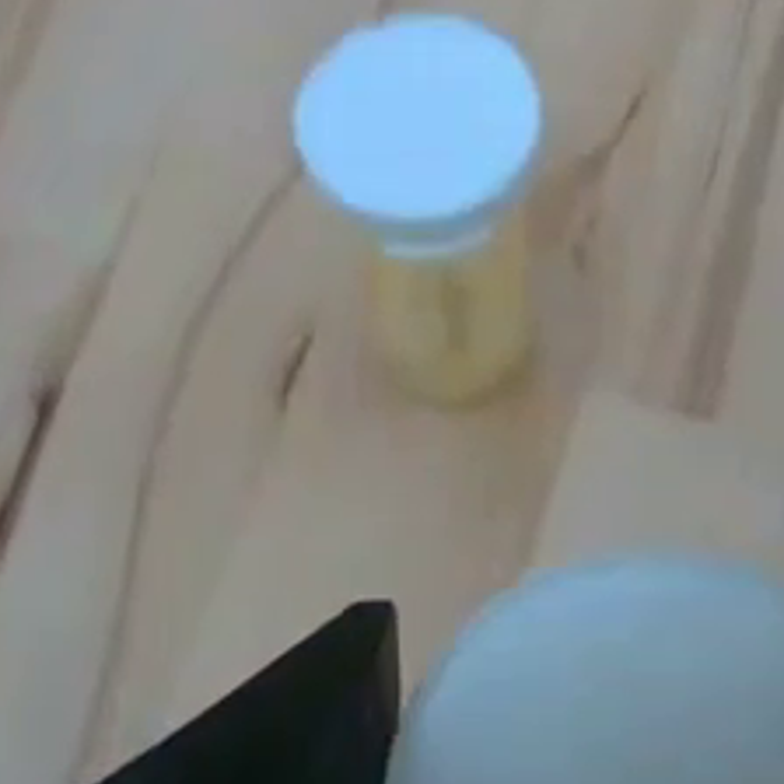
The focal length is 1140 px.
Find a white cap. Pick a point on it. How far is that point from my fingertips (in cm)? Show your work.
Where the fingertips would meet: at (627, 650), depth ≈ 11.0 cm
White cap: at (421, 96), depth ≈ 12.2 cm
Forward = object depth - fingertip depth = 12.2 - 11.0 = 1.2 cm
Right of the fingertips ≈ -2.1 cm
Down from the fingertips ≈ -5.7 cm
Total distance = √(forward² + right² + down²) = √(1.2² + (-2.1)² + (-5.7)²) = 6.2 cm
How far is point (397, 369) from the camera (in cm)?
17.6
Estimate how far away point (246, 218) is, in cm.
18.9
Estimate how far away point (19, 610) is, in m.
0.169
